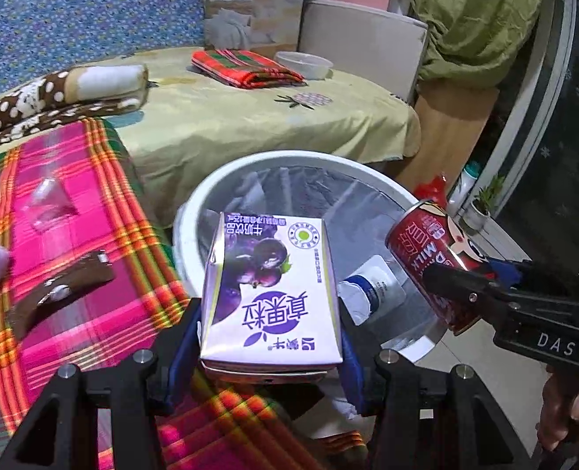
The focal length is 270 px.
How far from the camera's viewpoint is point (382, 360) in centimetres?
7.5

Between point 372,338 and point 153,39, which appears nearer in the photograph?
point 372,338

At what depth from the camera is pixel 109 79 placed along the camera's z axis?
427 millimetres

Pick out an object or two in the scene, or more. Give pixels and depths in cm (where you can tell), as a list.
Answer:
- yellow bedsheet (251, 123): 52.0 cm
- can (429, 256): 15.1 cm
- brown strap (57, 291): 11.6 cm
- blue ring (371, 289)
- pink plaid cloth (4, 370)
- purple milk carton (270, 286): 9.8 cm

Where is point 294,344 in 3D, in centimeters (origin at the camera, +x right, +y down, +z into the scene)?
(0.2, 3.6, 8.5)

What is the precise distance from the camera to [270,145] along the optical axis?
545 millimetres

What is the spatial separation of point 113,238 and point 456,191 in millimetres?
1073

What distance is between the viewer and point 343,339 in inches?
3.48

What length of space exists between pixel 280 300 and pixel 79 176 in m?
0.25

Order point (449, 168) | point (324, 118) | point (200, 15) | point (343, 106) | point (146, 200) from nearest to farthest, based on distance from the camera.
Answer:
point (146, 200), point (324, 118), point (343, 106), point (449, 168), point (200, 15)

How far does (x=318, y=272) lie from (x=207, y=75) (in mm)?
874

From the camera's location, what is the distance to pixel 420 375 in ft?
0.22

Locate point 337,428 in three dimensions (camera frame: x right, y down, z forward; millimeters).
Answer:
(124, 451, 514)

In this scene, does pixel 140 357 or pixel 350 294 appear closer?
pixel 140 357

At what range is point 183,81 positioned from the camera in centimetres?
66.9

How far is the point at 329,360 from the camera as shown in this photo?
8.3cm

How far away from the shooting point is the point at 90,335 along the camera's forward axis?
0.12 m

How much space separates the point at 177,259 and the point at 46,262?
106mm
